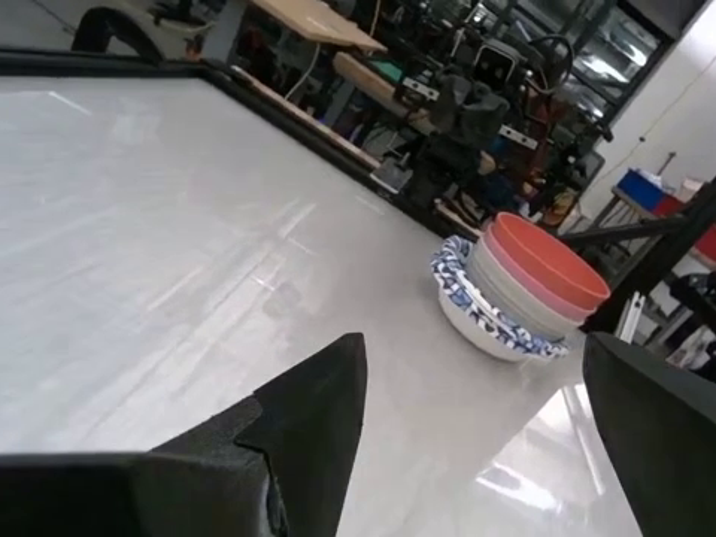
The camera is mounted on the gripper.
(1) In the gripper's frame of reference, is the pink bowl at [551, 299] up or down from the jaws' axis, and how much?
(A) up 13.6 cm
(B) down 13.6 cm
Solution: (B) down 13.6 cm
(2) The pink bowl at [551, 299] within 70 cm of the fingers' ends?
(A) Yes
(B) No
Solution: (A) Yes
